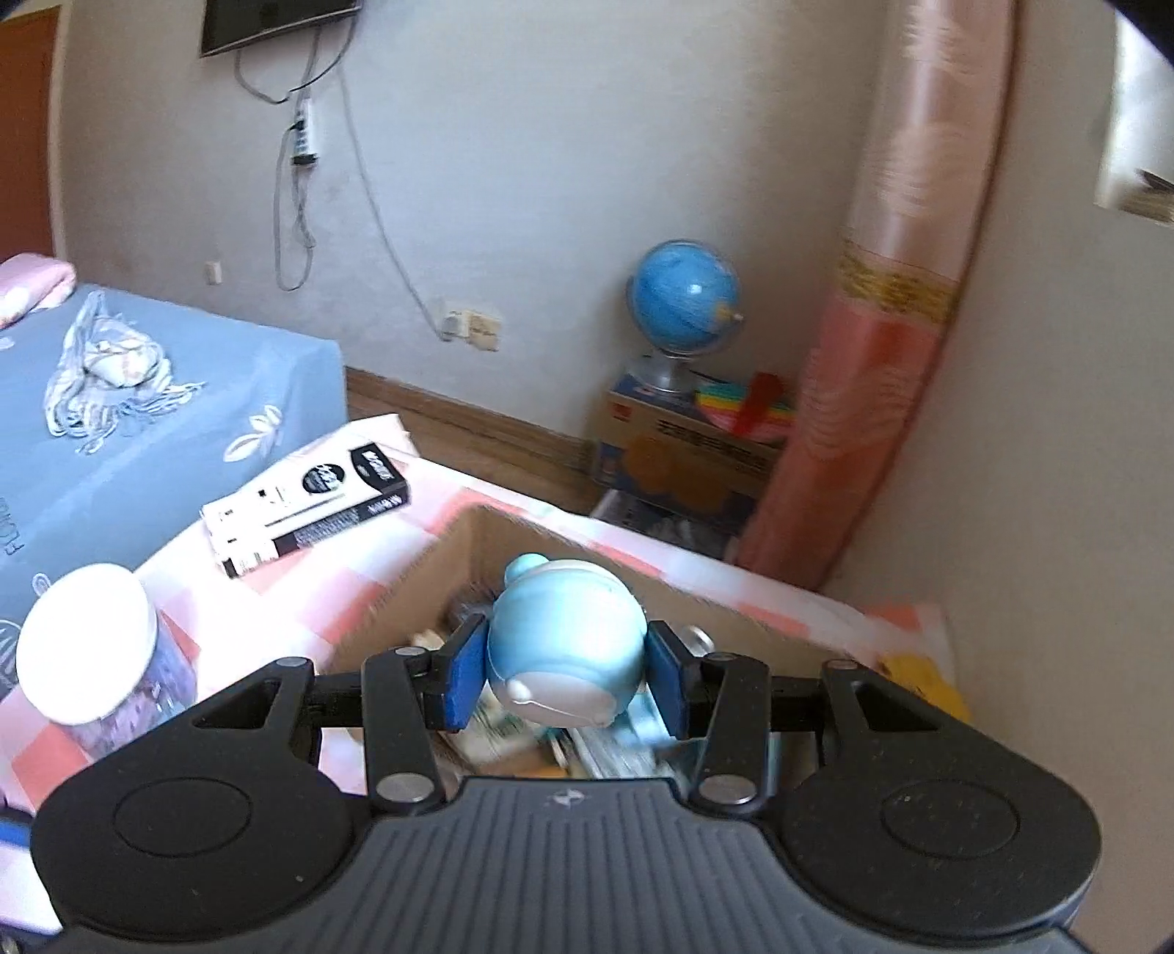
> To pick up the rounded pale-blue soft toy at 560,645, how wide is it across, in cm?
It measures about 3.8 cm.
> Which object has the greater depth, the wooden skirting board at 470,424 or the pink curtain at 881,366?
The wooden skirting board is deeper.
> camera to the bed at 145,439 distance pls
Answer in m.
Roughly 0.557 m from the viewpoint.
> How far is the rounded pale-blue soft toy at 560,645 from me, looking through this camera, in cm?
11.9 cm, roughly.
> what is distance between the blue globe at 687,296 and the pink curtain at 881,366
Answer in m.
roughly 0.374 m
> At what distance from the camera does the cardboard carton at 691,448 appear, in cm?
Looks like 97.0 cm.
